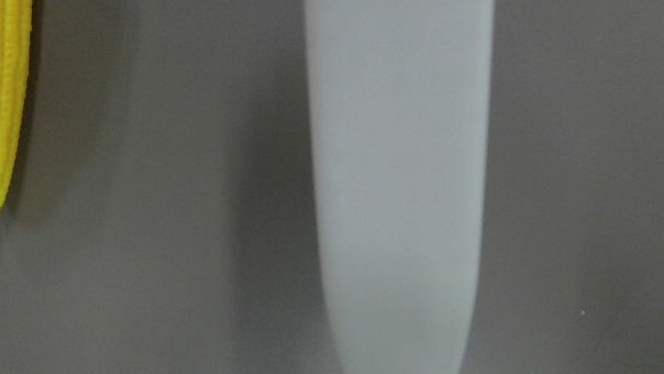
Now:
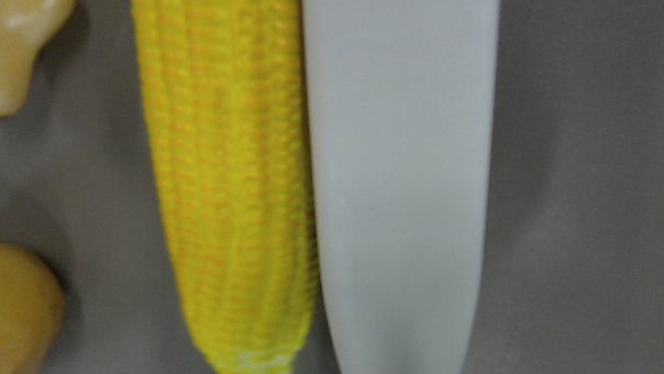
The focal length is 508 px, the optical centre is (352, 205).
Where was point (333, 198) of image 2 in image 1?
moved
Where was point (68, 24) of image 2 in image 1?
out of view
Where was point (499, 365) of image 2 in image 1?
[158, 235]
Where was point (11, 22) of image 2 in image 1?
out of view
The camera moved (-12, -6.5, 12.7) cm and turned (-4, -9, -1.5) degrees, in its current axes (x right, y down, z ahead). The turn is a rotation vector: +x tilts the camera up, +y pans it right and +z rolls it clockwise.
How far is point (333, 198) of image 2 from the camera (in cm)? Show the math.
In image 1: it moved, so can't triangulate
Depth by eye: about 11.5 cm
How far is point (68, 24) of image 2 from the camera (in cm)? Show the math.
In image 1: out of view, so can't triangulate
Depth by eye: about 16.2 cm
